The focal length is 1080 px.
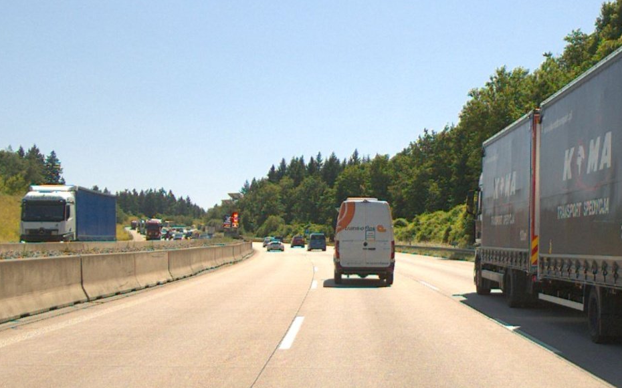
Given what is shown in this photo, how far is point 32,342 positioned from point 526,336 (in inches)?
302

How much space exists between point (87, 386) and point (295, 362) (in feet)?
10.4

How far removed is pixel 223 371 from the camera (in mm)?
12571

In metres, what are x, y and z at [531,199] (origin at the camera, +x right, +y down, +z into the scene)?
(4.30, 0.10, 20.86)

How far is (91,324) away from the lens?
19.3 metres

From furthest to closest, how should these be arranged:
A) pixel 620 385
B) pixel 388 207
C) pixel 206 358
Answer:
pixel 388 207, pixel 206 358, pixel 620 385

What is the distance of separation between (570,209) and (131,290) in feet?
50.3

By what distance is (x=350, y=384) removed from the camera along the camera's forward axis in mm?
11563

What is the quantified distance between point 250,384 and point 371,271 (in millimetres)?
21758

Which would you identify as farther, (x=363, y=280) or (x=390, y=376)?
(x=363, y=280)

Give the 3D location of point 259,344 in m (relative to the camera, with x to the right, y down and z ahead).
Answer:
(-0.74, 2.09, 15.71)

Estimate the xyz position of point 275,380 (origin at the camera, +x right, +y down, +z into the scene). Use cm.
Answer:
(-38, 196, 1188)

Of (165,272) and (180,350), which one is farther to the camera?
(165,272)

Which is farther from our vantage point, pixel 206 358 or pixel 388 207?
pixel 388 207

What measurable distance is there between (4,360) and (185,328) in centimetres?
493

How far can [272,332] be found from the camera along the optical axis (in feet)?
58.4

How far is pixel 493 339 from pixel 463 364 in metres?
3.47

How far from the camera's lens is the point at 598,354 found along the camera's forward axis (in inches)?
580

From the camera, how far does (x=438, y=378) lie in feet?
39.3

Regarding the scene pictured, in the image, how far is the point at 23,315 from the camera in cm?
1992

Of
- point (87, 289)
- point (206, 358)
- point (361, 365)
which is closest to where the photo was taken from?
point (361, 365)

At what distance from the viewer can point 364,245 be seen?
33105 millimetres

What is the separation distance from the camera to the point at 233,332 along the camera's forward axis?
17.6 m
